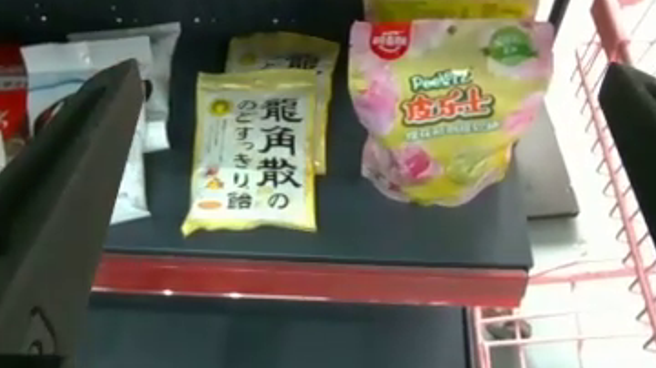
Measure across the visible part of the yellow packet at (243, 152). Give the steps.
Actual size ≈ 12.1 cm
Opposite edges: (195, 152), (310, 152)
Size in pixels = 310 - 195 = 115 px
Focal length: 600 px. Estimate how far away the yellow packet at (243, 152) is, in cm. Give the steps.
Depth = focal length · actual size / size in pixels = 600 · 12.1 / 115 = 63.1 cm
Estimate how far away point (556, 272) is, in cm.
97.7
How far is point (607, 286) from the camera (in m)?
1.00
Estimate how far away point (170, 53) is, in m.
0.72
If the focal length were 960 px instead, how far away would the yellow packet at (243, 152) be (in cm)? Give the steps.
Depth = focal length · actual size / size in pixels = 960 · 12.1 / 115 = 101.0 cm
